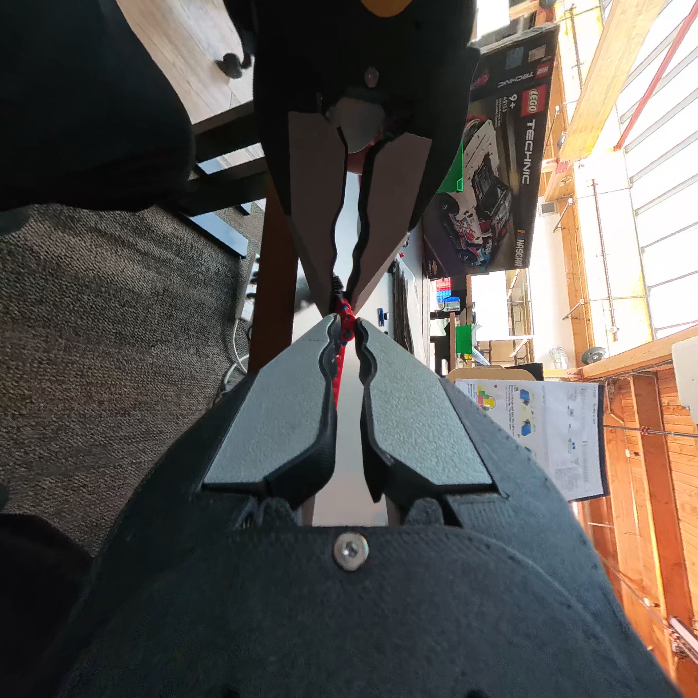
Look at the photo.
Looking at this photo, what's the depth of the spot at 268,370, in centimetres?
Roughly 9.8 cm.
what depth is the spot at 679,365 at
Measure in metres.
That's 2.703 m.
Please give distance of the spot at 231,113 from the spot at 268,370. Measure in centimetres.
Looks like 100.5 cm.
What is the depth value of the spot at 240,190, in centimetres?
Its depth is about 78.8 cm.
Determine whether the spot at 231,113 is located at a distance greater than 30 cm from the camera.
yes
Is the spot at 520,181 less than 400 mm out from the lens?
no
